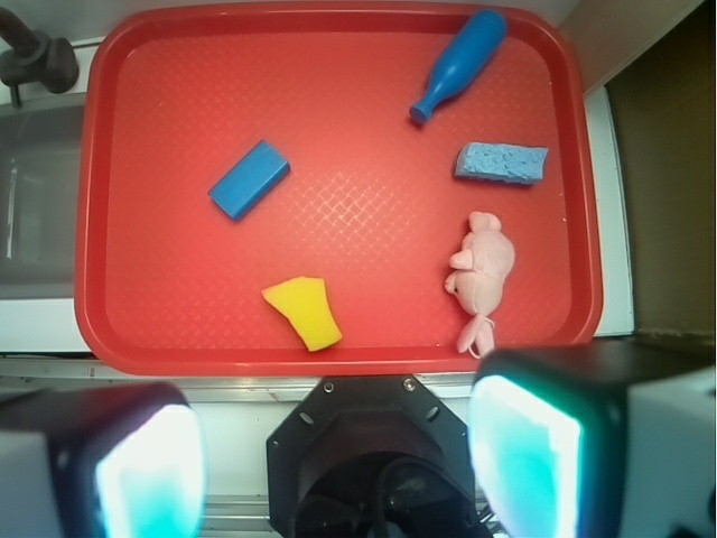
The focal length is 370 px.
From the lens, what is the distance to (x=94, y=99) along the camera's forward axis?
282 millimetres

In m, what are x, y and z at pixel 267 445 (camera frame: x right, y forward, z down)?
(-0.054, 0.269, 0.126)

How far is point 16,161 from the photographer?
0.293 metres

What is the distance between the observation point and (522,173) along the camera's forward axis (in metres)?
0.283

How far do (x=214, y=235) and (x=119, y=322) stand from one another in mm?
101

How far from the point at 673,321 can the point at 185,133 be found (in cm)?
42.4

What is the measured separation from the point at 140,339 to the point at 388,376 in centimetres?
19.3

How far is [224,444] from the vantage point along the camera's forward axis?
281mm

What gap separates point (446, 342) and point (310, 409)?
0.382ft

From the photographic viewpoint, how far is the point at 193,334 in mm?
284

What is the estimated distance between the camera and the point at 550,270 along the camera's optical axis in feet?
0.977

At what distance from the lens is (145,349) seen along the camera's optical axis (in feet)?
0.923

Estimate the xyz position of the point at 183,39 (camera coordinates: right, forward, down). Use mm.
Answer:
(-135, 302, -201)

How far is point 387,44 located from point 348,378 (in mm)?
277

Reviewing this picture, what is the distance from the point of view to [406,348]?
0.943 ft

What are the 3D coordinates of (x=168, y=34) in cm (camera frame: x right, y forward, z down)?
(-14.7, 30.0, -20.5)

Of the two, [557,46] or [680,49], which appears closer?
[680,49]

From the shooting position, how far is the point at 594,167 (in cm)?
31.4

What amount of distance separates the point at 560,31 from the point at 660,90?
0.102 metres
